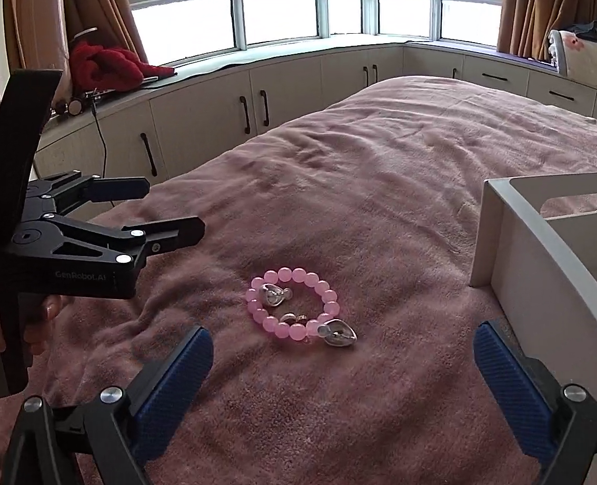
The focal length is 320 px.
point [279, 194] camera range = 14.0 inches
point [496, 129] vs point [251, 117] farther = point [251, 117]
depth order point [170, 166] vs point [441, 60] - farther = point [441, 60]
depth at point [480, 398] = 6.3 inches
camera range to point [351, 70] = 50.1 inches
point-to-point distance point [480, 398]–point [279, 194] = 11.1 inches
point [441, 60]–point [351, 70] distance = 21.7 inches
